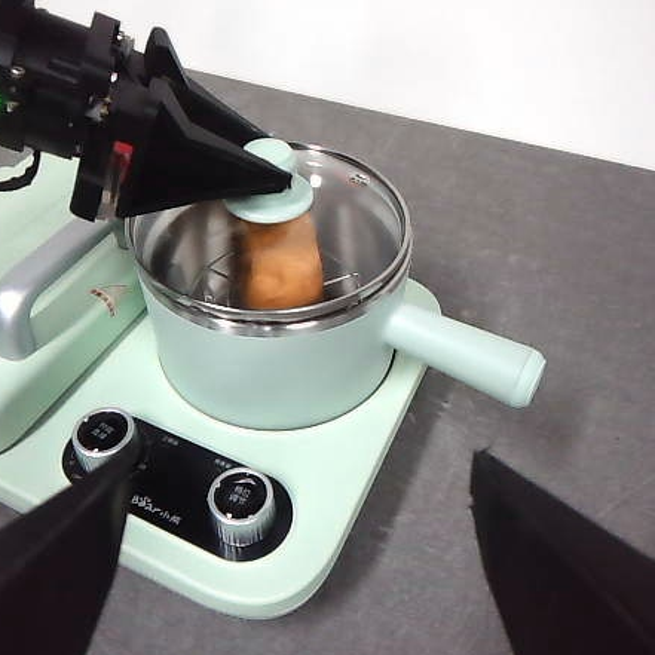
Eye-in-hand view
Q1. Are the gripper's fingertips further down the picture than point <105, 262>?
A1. Yes.

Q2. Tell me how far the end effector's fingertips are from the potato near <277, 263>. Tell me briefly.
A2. roughly 9.8 inches

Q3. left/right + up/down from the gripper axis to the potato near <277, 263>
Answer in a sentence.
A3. The gripper should go 0.5 inches left and 1.3 inches down.

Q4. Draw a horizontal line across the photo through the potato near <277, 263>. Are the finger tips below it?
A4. Yes.

